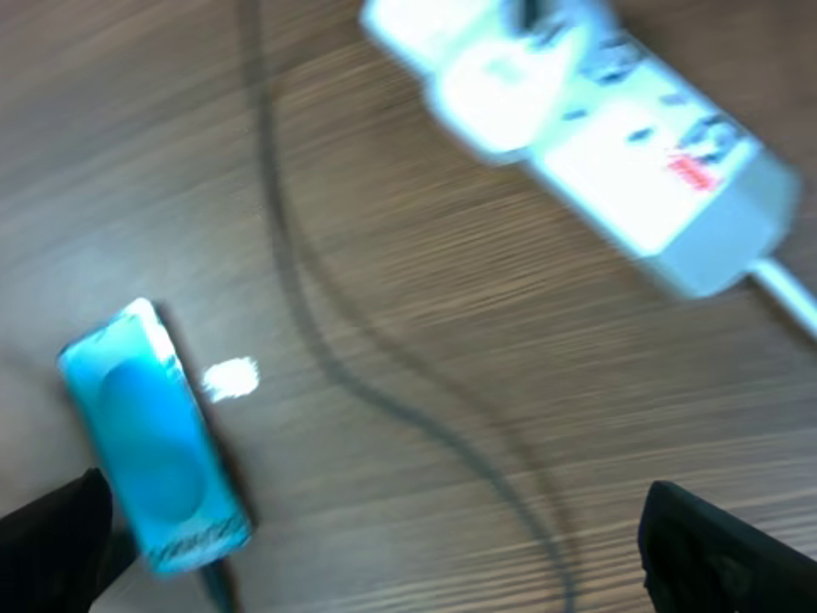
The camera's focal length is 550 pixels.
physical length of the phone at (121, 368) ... 14 cm
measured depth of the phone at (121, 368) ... 31 cm
